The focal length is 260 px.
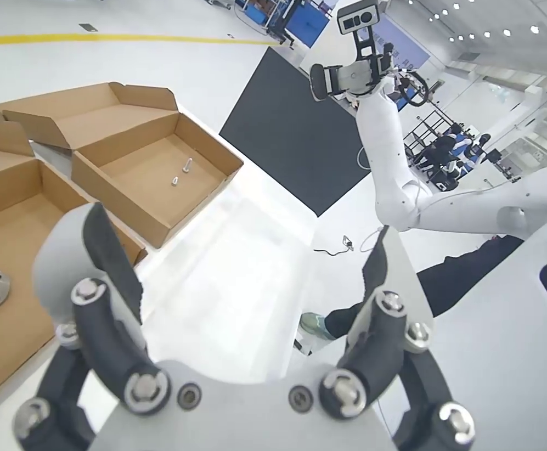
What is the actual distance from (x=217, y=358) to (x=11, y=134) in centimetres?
48.4

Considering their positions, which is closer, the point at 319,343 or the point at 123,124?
the point at 123,124

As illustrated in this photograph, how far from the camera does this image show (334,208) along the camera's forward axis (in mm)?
2703

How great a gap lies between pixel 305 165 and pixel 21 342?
4.179ft

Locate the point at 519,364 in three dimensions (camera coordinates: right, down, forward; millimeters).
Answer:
(258, 145, 281)

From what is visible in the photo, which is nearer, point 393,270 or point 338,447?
point 338,447

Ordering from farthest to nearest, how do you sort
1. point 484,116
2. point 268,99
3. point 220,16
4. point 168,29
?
point 484,116, point 220,16, point 168,29, point 268,99

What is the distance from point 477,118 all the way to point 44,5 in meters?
7.708

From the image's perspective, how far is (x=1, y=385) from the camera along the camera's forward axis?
243 millimetres

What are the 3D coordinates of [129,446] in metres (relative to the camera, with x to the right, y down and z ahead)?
(-0.029, 0.045, 0.049)

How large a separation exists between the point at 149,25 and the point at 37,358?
142.05 inches

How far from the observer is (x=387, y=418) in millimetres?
383

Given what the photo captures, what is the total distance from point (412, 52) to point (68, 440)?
26.934 ft

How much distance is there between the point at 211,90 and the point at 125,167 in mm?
2535

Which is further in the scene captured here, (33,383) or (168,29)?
(168,29)

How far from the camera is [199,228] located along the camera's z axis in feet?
1.794

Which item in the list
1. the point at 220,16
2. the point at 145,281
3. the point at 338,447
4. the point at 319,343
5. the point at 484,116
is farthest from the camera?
the point at 484,116

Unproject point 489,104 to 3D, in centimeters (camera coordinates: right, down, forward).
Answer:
(470.8, -262.3, 578.8)

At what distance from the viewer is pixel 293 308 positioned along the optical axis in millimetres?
567

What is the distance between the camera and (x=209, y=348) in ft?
1.357

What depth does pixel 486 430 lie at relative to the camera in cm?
29.4

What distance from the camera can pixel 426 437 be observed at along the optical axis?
0.067 meters

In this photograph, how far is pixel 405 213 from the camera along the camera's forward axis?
0.630m
